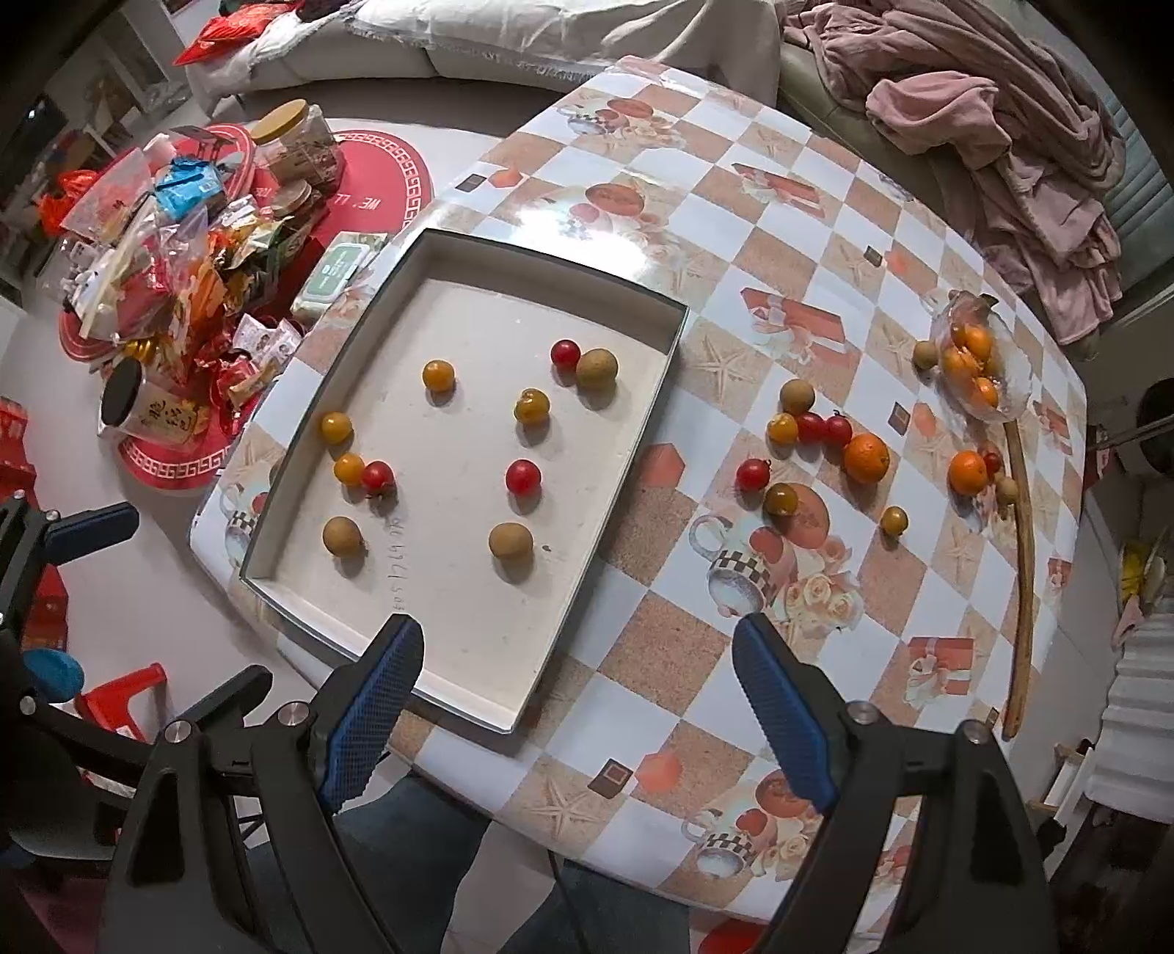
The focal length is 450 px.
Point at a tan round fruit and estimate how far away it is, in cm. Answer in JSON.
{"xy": [511, 541], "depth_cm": 25.8}
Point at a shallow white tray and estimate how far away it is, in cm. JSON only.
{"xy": [486, 306], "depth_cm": 30.8}
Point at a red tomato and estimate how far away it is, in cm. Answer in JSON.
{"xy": [813, 425], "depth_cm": 27.8}
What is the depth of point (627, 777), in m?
0.256
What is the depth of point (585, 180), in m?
0.334
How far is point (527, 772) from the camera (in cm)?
25.6
